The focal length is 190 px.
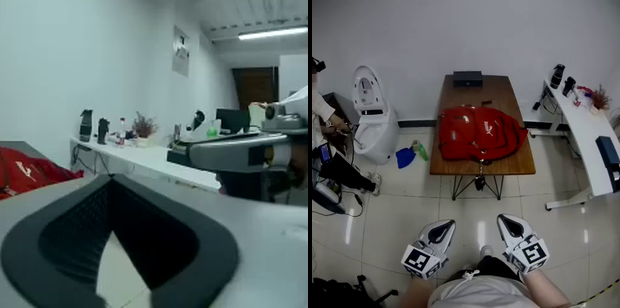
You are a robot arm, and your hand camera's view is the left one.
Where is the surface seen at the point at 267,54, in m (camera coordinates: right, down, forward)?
(2.502, -1.864, 3.682)

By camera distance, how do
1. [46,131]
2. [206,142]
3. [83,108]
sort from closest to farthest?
[206,142] → [46,131] → [83,108]

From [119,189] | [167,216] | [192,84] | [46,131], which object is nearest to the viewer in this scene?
[167,216]

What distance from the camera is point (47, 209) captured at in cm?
7.5

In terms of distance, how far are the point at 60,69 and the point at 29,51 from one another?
282 millimetres

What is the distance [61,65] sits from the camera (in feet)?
4.043

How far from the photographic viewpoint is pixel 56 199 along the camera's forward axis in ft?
0.276

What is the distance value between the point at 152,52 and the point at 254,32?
1.923m

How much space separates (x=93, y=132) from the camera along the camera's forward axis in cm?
169.0

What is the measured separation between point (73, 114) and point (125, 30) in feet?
3.384

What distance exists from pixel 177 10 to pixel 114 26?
106.1 centimetres

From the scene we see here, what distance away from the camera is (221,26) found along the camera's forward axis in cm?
343.2

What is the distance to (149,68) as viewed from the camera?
7.038 feet

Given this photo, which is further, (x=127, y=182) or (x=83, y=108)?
(x=83, y=108)

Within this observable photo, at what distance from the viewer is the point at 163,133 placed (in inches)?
90.22

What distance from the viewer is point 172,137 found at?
8.010 feet

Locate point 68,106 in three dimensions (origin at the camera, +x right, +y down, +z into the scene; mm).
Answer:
(-661, -342, 1390)

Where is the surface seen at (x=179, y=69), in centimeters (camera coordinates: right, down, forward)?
(34.9, -102.1, 231.1)

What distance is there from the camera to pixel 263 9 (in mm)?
2638

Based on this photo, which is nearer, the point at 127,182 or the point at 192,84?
the point at 127,182

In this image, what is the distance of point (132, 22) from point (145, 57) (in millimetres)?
432

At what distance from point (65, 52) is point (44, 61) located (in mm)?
196

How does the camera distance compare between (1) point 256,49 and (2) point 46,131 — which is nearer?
(2) point 46,131
